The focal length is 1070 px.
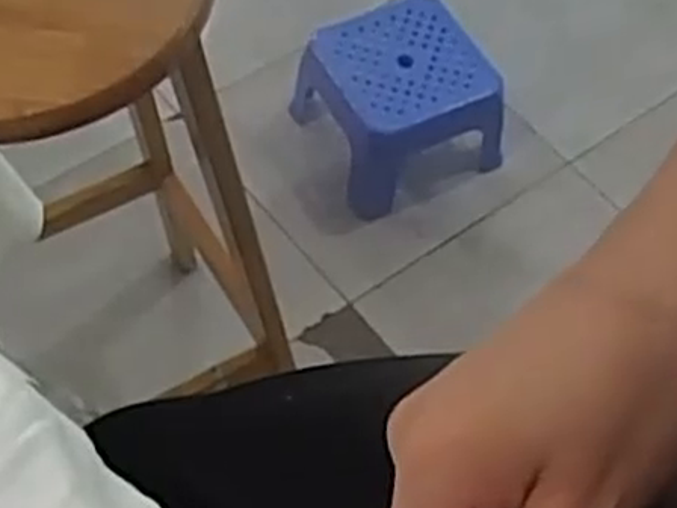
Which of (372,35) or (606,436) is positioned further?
(372,35)

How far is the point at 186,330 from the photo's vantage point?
4.685ft

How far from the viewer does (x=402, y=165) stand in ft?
4.842

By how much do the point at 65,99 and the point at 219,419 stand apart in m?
0.223

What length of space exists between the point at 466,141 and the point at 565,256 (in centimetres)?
20.9

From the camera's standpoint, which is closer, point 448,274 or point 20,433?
point 20,433

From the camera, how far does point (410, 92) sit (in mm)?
1416

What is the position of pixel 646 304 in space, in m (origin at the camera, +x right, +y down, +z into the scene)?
(0.071, 0.012, 0.248)

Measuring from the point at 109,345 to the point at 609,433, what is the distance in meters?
1.190

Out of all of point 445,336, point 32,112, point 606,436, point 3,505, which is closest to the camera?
point 606,436

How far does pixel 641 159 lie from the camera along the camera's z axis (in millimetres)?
1567

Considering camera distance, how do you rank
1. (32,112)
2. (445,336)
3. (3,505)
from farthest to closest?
(445,336)
(32,112)
(3,505)

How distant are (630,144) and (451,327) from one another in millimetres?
412

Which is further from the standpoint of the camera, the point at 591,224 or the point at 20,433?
the point at 591,224

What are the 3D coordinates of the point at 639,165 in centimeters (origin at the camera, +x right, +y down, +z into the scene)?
(43.3, -12.5, 155.1)

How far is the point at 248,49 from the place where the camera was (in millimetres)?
1629

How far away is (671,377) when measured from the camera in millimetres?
241

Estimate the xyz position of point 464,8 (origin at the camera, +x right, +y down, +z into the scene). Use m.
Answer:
(0.204, -0.394, 1.762)

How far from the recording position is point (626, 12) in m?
1.787

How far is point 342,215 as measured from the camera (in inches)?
57.87

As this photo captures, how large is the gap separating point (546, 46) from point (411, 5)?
0.365 m

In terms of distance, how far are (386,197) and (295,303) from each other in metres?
0.210

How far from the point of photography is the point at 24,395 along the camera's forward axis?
1.472 ft
